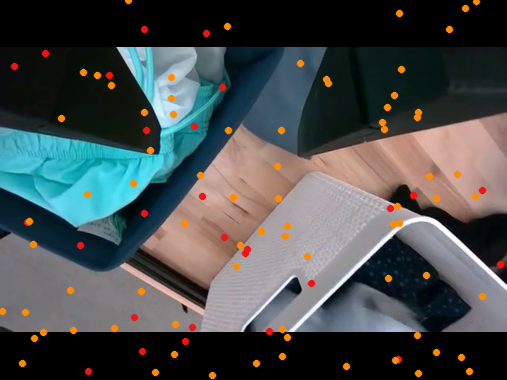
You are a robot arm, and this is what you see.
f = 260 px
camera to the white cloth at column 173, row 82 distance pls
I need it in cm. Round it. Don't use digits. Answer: twenty-two centimetres
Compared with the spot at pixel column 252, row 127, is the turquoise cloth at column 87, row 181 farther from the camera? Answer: no
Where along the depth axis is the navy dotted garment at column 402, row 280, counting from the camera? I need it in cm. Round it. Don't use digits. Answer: thirty-seven centimetres
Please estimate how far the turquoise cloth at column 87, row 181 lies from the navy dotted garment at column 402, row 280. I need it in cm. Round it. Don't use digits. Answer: forty-two centimetres
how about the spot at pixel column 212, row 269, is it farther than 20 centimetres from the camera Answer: yes
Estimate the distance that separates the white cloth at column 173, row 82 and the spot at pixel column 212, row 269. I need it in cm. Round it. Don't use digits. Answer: thirty centimetres
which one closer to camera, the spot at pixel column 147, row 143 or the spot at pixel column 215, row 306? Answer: the spot at pixel column 147, row 143
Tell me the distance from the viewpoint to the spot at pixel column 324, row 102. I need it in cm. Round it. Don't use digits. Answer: eight centimetres
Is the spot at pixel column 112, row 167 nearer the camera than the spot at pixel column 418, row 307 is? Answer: yes
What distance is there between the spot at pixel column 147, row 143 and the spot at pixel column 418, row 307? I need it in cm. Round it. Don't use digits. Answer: forty-five centimetres
